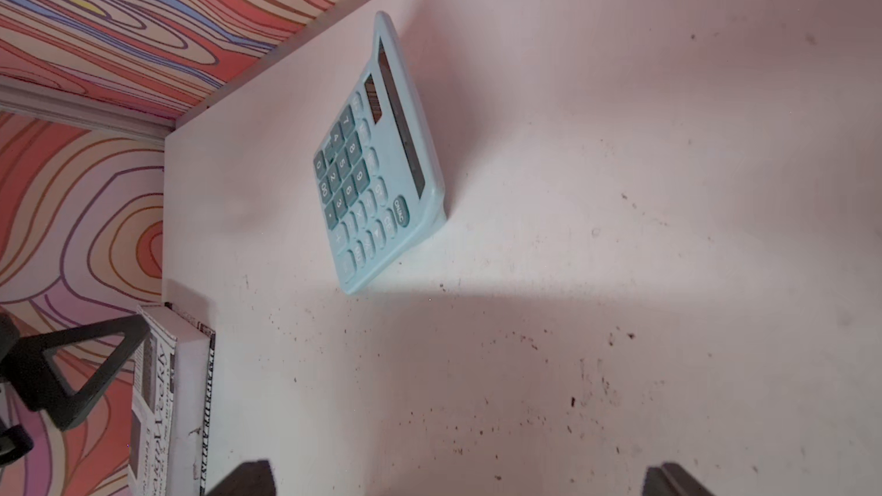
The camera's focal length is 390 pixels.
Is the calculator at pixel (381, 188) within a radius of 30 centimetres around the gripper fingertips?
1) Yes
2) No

1

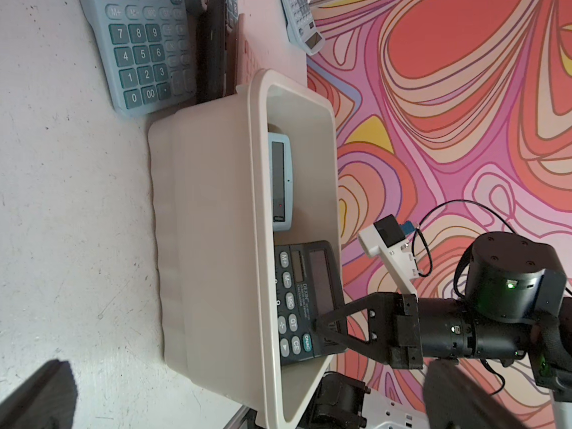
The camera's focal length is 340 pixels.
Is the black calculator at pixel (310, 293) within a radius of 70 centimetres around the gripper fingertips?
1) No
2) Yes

2

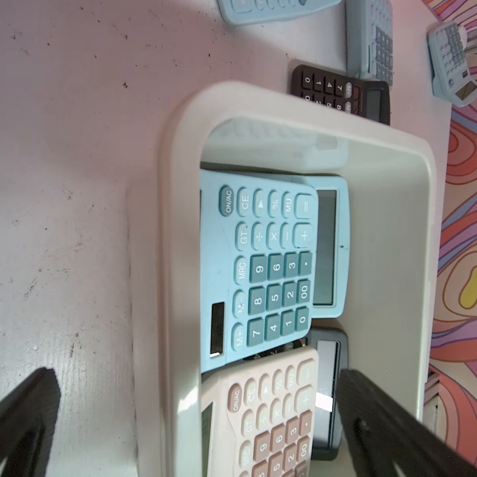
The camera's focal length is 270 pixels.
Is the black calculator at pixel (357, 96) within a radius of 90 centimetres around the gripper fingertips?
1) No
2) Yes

2

